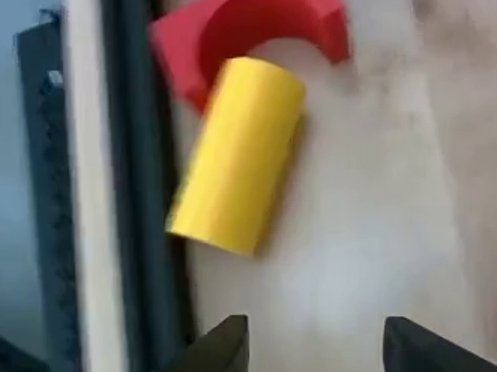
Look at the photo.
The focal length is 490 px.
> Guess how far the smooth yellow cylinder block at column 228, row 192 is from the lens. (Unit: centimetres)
around 15.3 cm
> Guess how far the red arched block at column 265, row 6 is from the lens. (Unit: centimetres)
around 16.6 cm
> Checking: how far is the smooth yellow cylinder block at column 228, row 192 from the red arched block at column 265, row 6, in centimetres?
around 6.8 cm
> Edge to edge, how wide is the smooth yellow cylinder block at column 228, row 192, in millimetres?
around 30 mm
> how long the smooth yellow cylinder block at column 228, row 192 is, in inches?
around 2.4 in
